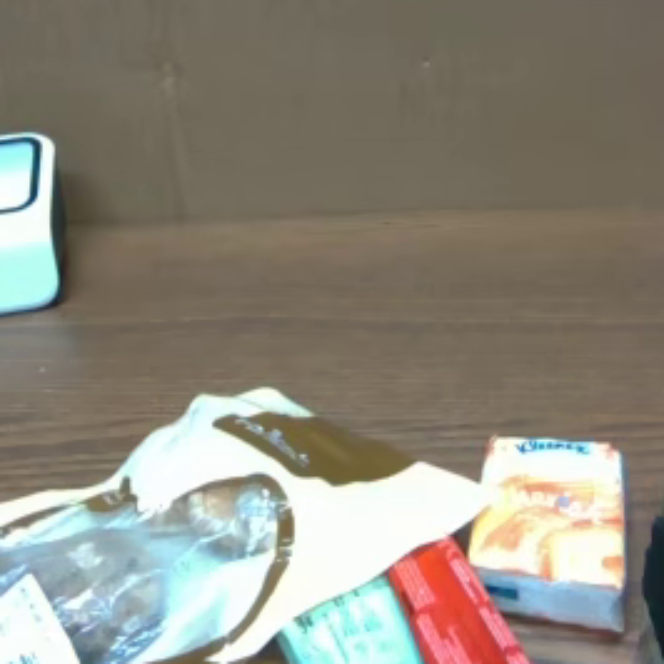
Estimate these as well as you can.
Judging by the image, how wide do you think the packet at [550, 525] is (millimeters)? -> 52 millimeters
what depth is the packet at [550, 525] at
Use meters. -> 0.295 meters
